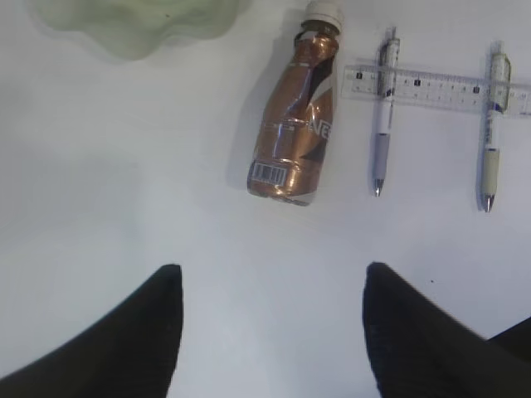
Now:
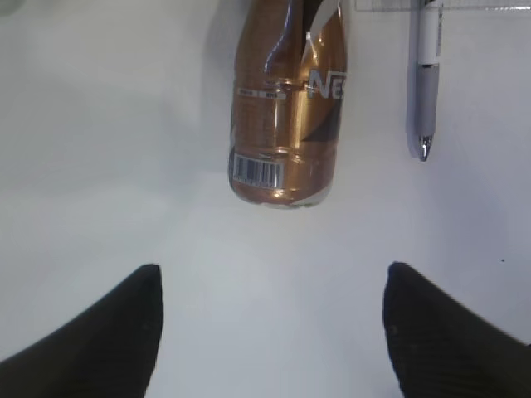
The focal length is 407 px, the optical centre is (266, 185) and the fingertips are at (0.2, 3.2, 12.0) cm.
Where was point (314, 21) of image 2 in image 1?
[315, 91]
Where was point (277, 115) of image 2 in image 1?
[287, 139]
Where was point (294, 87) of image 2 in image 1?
[300, 124]
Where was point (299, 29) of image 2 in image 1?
[306, 93]
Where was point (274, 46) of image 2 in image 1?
[291, 100]
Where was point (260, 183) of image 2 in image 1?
[269, 181]
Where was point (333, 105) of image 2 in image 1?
[322, 140]
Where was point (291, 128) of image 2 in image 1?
[295, 148]
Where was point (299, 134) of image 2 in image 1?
[299, 153]
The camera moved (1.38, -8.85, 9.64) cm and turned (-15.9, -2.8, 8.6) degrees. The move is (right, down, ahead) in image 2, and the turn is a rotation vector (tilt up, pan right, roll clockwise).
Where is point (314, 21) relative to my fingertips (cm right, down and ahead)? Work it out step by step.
In image 1: (315, 91)
Lens distortion: small
Corrected for the turn = (315, 91) rotated by (15.9, 2.8, -8.6) degrees = (317, -50)
Parallax in y = -50 - 21 = -71 px
Pixels from centre = -50 - 185 = -235 px
Depth = (focal length * move down - pixels from centre * move ahead) / parallax = (407 * (-8.85) - (-235) * 9.64) / (-71) = (-3601.95 - (-2265.4)) / (-71) = -1336.55 / (-71) = 18.8 cm
Right of the camera = (x - centre x) * depth / focal length = (314 - 266) * 18.8 / 407 = 2.2 cm
Down from the camera = (y - centre y) * depth / focal length = (21 - 185) * 18.8 / 407 = -7.6 cm
From the fingertips = (right, down, depth) - fingertips = (2.2, -7.6, 18.8) - (0.2, 3.2, 12.0) = (2.0, -10.8, 6.8) cm
Between the fingers? no
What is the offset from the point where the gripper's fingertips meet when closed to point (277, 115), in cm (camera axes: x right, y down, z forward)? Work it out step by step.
In image 1: (287, 139)
Lens distortion: small
Corrected for the turn = (287, 139) rotated by (15.9, 2.8, -8.6) degrees = (293, 13)
Parallax in y = 13 - 115 = -102 px
Pixels from centre = 13 - 185 = -172 px
Depth = (focal length * move down - pixels from centre * move ahead) / parallax = (407 * (-8.85) - (-172) * 9.64) / (-102) = (-3601.95 - (-1658.08)) / (-102) = -1943.87 / (-102) = 19.1 cm
Right of the camera = (x - centre x) * depth / focal length = (277 - 266) * 19.1 / 407 = 0.5 cm
Down from the camera = (y - centre y) * depth / focal length = (115 - 185) * 19.1 / 407 = -3.3 cm
From the fingertips = (right, down, depth) - fingertips = (0.5, -3.3, 19.1) - (0.2, 3.2, 12.0) = (0.3, -6.5, 7.1) cm
Between the fingers? no
